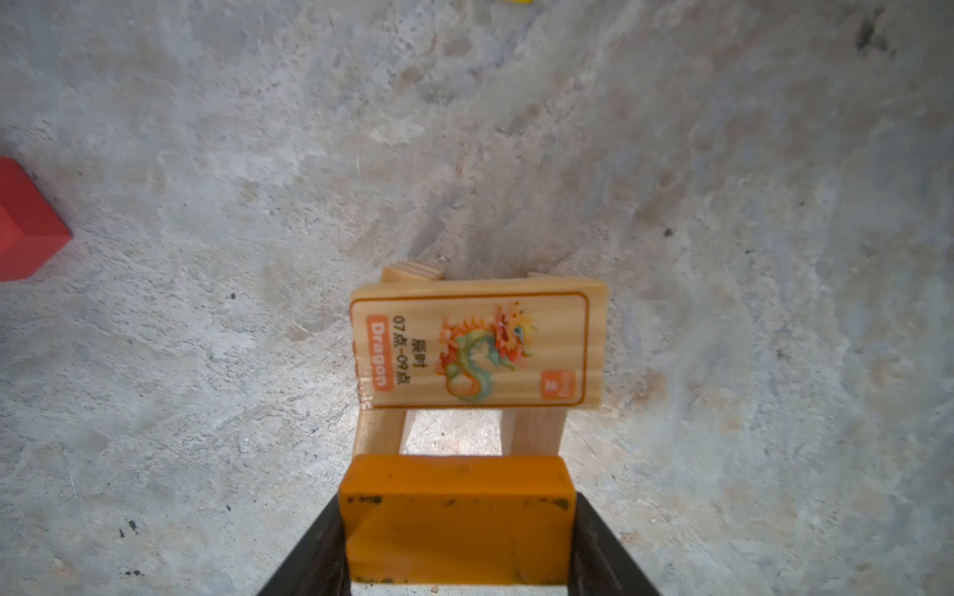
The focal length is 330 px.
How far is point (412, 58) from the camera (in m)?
0.106
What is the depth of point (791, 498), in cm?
13.0
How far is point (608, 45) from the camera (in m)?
0.101
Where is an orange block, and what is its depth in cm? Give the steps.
Pixel: (445, 520)
Endpoints: (342, 519), (573, 520)
Size in the image = √((573 − 342)² + (520 − 519)²) = 231 px
Real size ≈ 5.5 cm
Depth = focal length × real size / size in the image = 330 × 5.5 / 231 = 7.9 cm
